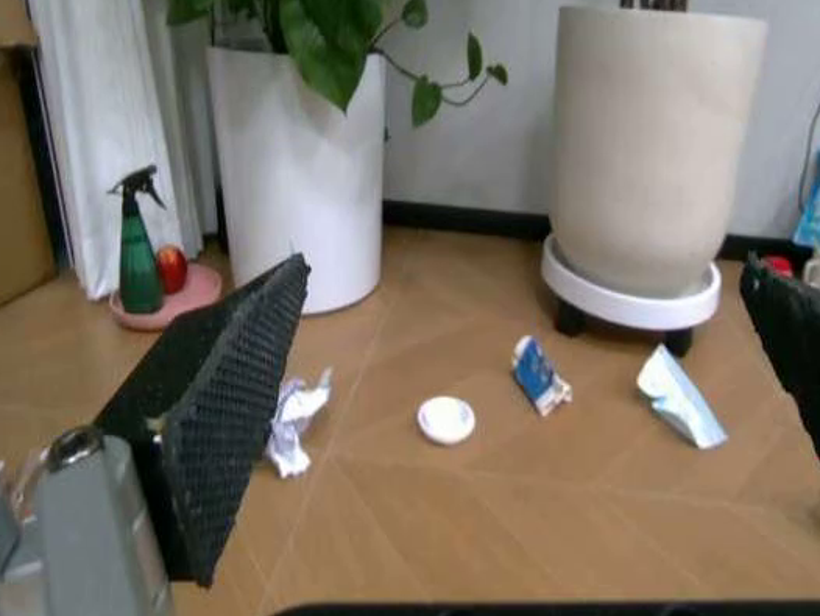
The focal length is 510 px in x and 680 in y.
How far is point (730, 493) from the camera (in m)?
0.778
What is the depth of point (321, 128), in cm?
103.0
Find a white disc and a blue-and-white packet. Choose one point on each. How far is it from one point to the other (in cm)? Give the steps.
White disc: at (445, 423), depth ≈ 85.4 cm
Blue-and-white packet: at (537, 373), depth ≈ 92.9 cm
Offset in the image plane ≈ 17.3 cm
Depth offset = 92.9 - 85.4 = 7.5 cm
Distance = √(offset in the image plane² + depth offset²) = √(17.3² + 7.5²) = 18.9 cm
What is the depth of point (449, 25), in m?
1.458
